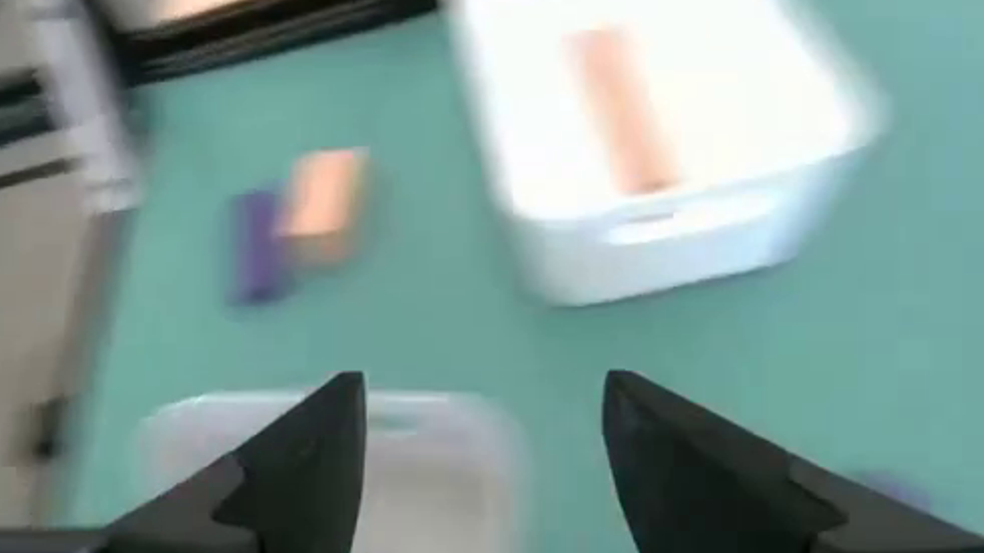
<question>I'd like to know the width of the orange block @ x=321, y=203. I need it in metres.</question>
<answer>0.040</answer>
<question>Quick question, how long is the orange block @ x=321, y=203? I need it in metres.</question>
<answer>0.066</answer>
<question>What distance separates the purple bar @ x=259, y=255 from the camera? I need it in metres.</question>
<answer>0.360</answer>
